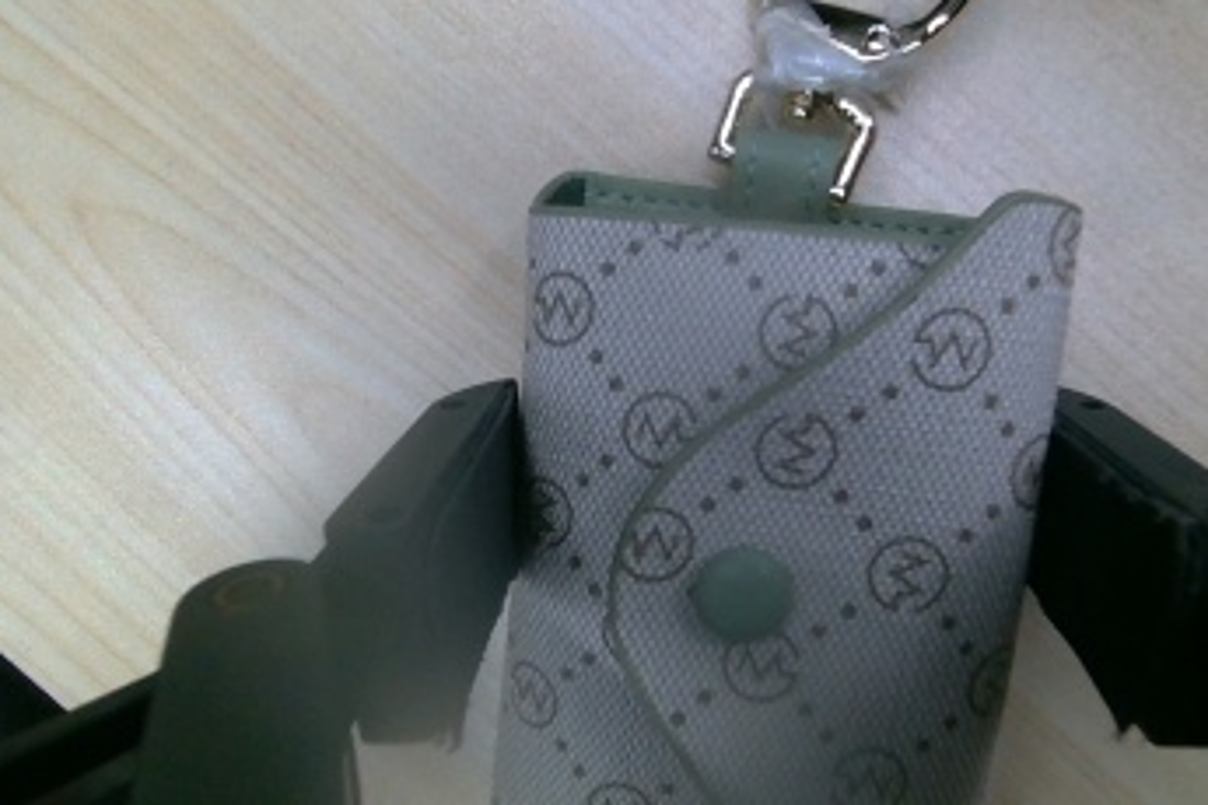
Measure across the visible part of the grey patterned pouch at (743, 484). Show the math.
Real size: about 4.9 cm
Opposite edges: (532, 472), (1032, 502)
Size in pixels = sqrt((1032 - 532)^2 + (502 - 472)^2) = 501 px
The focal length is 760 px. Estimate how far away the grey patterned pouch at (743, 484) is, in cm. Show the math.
Distance from the camera = focal length * real size / size in pixels = 760 * 4.9 / 501 = 7.4 cm
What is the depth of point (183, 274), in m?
0.12
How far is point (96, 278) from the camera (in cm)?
11.7
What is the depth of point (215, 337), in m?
0.12
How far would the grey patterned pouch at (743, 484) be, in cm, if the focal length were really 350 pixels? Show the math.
Distance from the camera = focal length * real size / size in pixels = 350 * 4.9 / 501 = 3.4 cm
